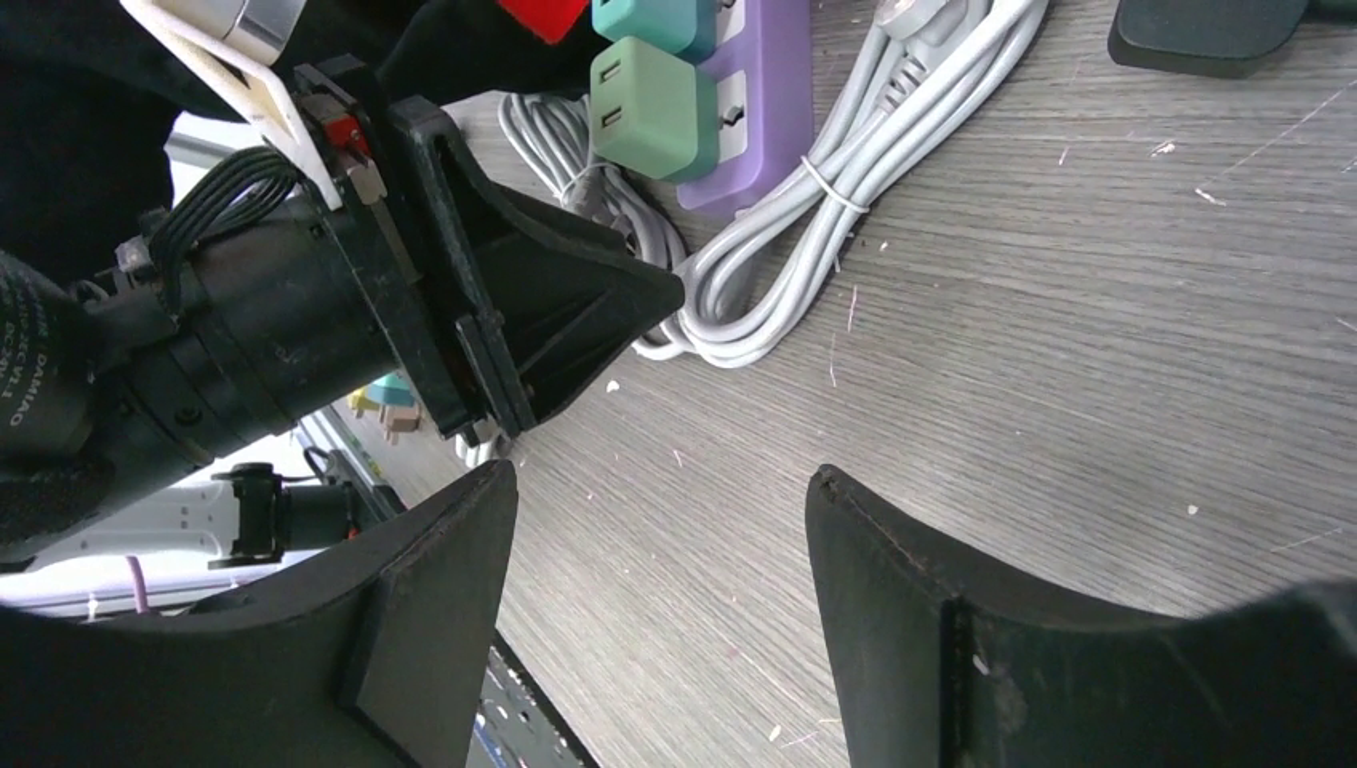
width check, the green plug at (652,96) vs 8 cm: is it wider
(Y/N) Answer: N.
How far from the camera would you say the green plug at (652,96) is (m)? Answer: 0.248 m.
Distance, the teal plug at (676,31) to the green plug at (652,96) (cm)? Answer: 3.6 cm.
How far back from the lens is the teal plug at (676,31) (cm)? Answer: 26.2 cm.
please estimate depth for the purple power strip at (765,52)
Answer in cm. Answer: 26.1 cm.
